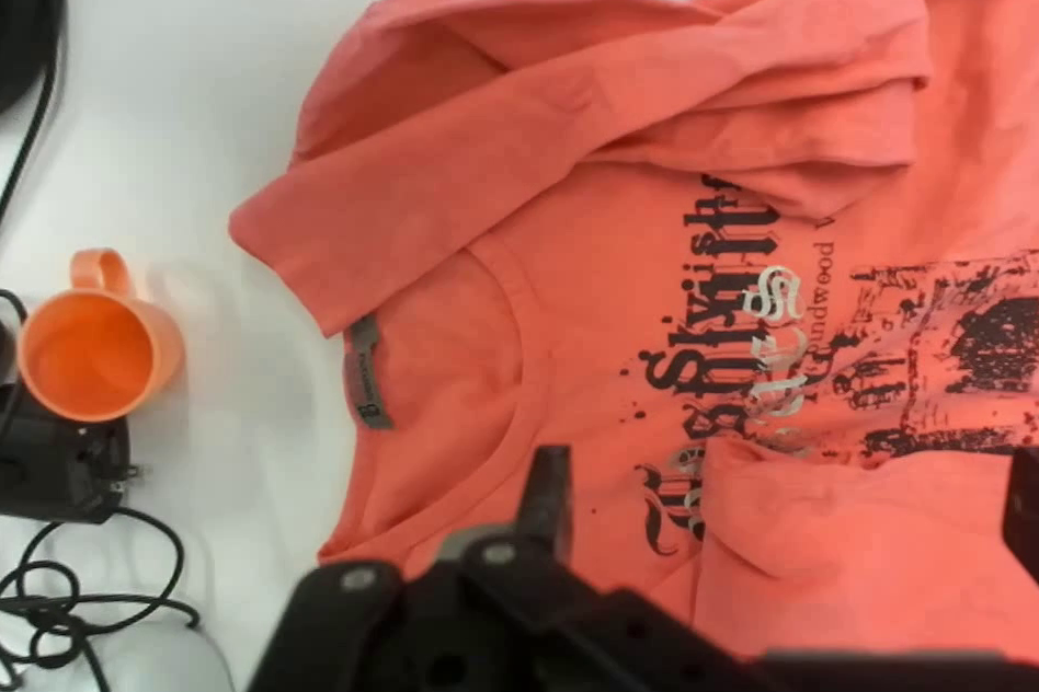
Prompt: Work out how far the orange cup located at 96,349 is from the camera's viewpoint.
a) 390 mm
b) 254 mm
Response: a)

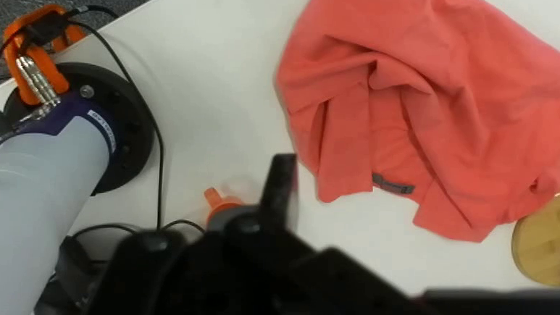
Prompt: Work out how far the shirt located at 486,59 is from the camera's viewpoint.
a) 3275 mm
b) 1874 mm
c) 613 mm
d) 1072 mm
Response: c)

